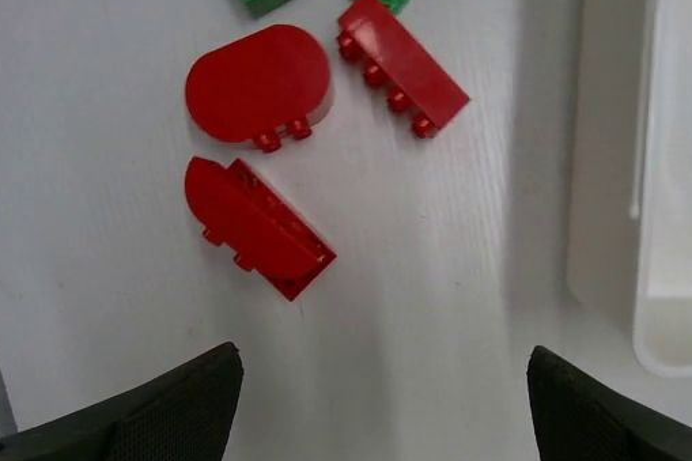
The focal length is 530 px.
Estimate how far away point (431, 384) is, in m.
0.28
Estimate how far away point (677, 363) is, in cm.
19.4
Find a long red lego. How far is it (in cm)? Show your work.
Position in the image: (399, 65)
Opposite edges: (345, 11), (447, 122)
Size in the image = √((447 - 345)² + (122 - 11)²) = 151 px
Real size ≈ 6.3 cm
Depth = focal length × real size / size in the image = 530 × 6.3 / 151 = 22.1 cm
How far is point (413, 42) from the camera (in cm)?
22.5
